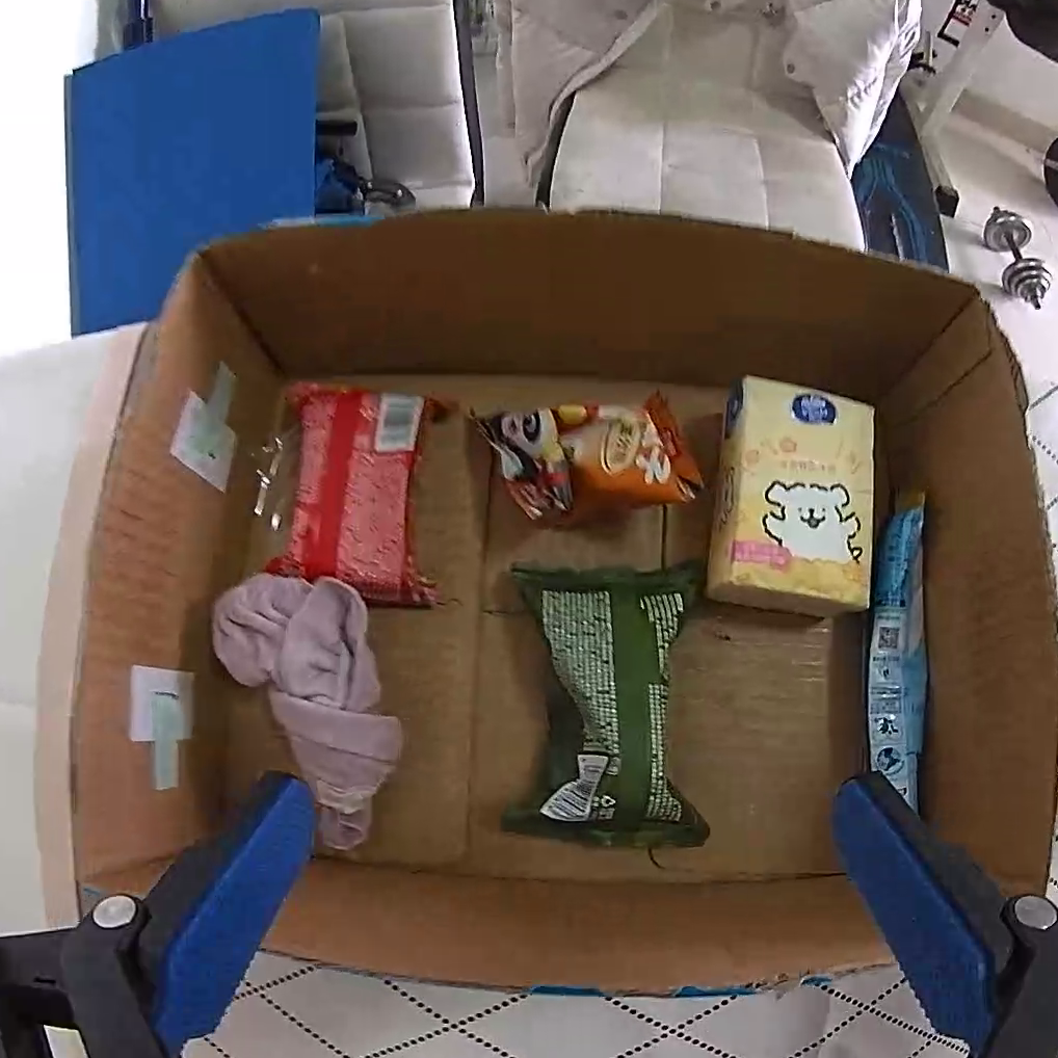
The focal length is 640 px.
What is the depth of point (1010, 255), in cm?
122.1
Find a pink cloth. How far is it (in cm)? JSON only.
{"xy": [291, 635], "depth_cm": 22.9}
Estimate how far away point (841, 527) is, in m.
0.244
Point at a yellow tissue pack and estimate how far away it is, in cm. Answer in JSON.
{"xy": [793, 495], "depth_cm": 24.5}
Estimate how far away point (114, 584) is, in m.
0.190
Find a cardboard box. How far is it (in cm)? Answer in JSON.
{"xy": [481, 312], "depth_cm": 25.9}
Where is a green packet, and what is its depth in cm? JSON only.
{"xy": [608, 620], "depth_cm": 25.0}
